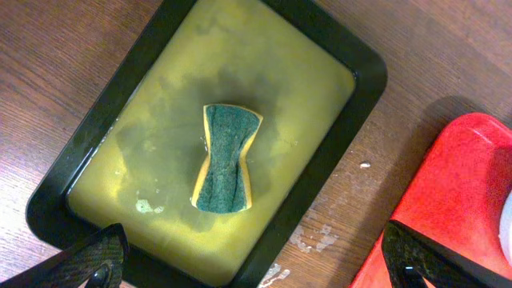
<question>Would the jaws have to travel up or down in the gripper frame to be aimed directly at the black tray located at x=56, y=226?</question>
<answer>It's down in the gripper's frame.</answer>
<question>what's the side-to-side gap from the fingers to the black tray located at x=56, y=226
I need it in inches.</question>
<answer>It's 6.2 inches left.</answer>
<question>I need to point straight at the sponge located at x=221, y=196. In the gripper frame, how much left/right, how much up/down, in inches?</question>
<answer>Move the gripper 1.1 inches left and 2.5 inches down.</answer>
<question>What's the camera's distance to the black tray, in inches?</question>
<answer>It's roughly 8.0 inches from the lens.</answer>
